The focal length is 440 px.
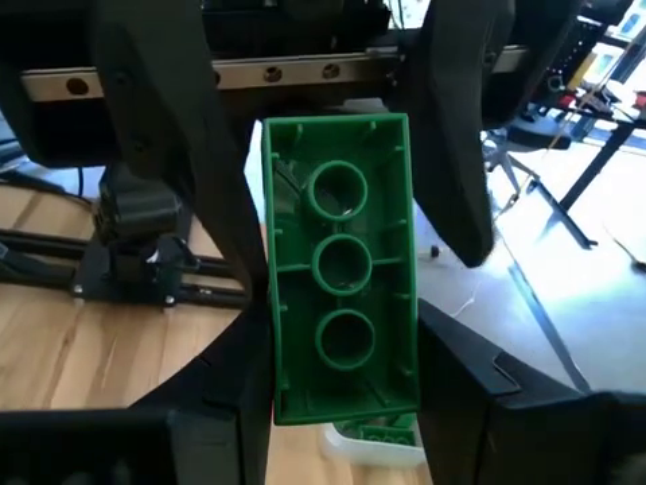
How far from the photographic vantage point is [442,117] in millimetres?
133

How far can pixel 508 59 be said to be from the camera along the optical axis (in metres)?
0.17

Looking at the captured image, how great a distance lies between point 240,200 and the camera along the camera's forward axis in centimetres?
11.3

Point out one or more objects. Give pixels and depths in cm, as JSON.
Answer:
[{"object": "green block", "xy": [341, 284], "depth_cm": 9.9}]

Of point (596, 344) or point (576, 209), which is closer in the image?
point (596, 344)

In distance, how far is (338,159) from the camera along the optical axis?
106mm

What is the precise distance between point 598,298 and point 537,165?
1.30 m

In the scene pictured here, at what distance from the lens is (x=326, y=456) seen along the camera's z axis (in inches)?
18.35

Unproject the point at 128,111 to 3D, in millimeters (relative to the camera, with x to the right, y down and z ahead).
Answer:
(-56, -38, 121)

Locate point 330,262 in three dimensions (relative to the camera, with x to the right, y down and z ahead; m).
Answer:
(0.002, 0.004, 0.100)

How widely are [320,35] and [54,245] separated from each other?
0.53 metres

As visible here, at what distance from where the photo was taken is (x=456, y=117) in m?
0.13

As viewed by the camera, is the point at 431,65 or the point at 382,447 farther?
the point at 382,447

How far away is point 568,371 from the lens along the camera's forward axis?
1.98 metres

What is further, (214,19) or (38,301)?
(38,301)

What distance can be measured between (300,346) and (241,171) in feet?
0.16

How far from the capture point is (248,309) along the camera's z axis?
0.10 m

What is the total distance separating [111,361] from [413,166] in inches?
17.56
